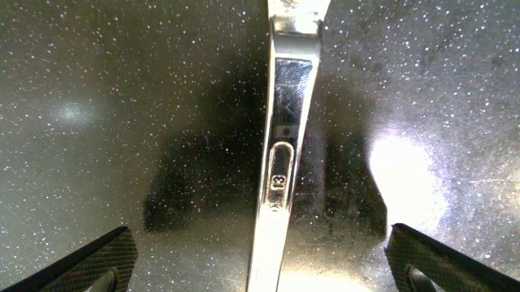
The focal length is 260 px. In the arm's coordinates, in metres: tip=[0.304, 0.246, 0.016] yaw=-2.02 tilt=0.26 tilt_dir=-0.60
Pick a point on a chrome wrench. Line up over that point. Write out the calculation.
Chrome wrench: at (296, 15)
Spot straight below the gripper: (255, 240)
Error right in the picture ≈ 0.014 m
Error up in the picture ≈ 0.078 m
Picture right, in the arm's axes = (cos(yaw), sin(yaw)) = (cos(-2.02), sin(-2.02)) = (-0.434, -0.901)
Picture up, in the arm's axes = (-sin(yaw), cos(yaw)) = (0.901, -0.434)
Move = error right × picture right + error up × picture up = 0.014 × (-0.434, -0.901) + 0.078 × (0.901, -0.434) = (0.064, -0.046) m
New position = tip + move = (0.304, 0.246) + (0.064, -0.046) = (0.368, 0.200) m
Distance to move = √(0.064² + (-0.046)²) = 0.079 m
Lined up before the move (within 0.02 m)? 0.079 ≥ 0.02, so no
